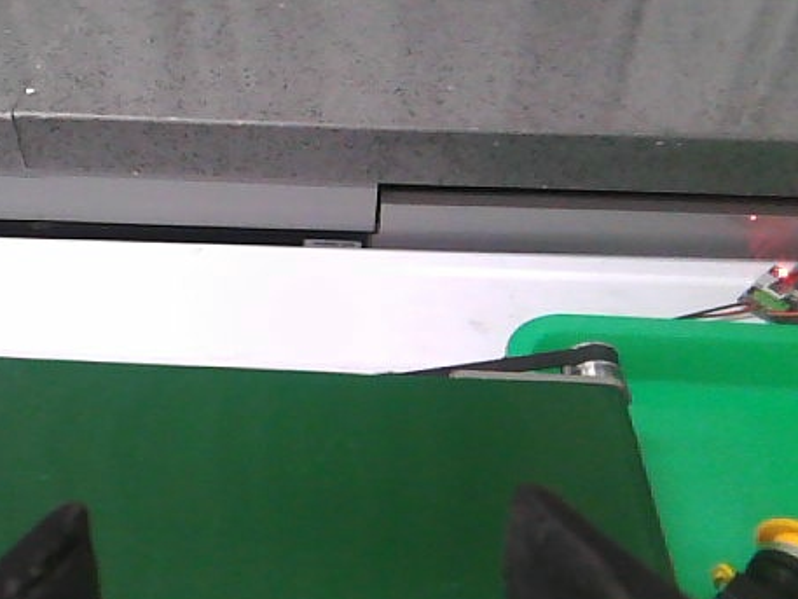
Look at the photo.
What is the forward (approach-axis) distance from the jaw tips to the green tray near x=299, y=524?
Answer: About 189 mm
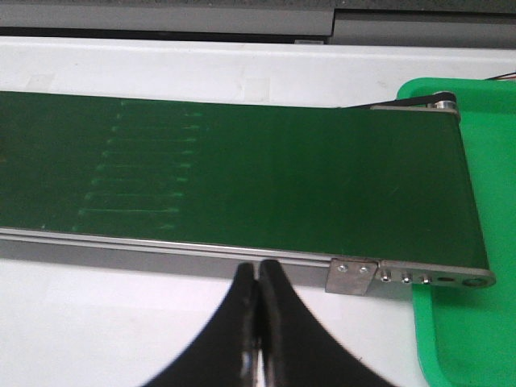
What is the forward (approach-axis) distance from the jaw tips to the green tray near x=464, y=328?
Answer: About 166 mm
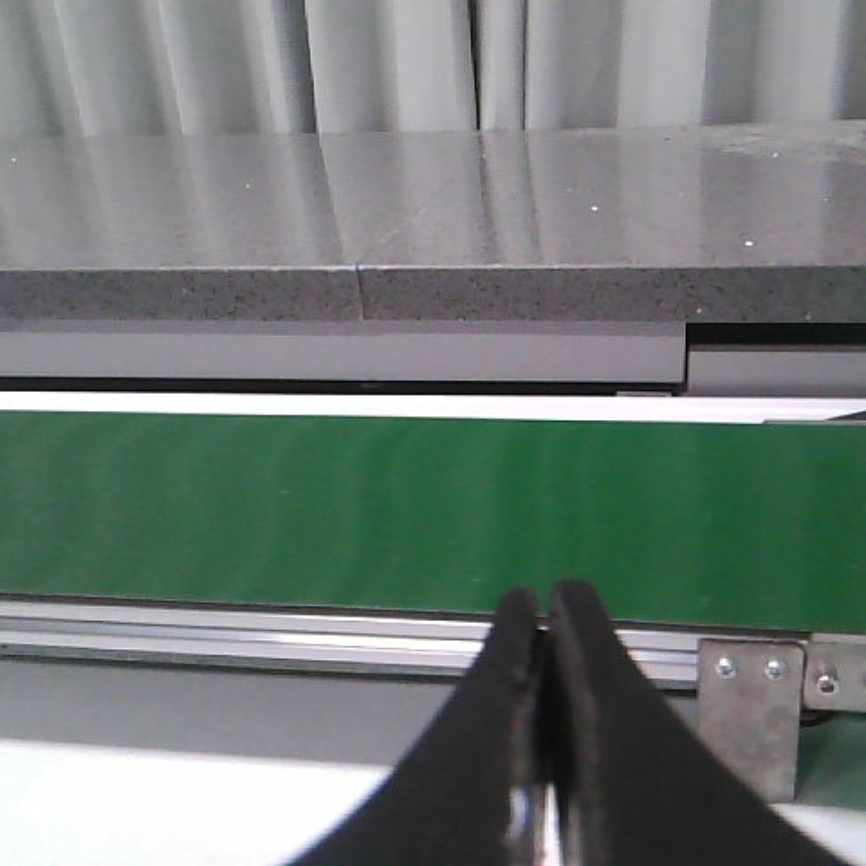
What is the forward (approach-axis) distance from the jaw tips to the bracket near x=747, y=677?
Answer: About 146 mm
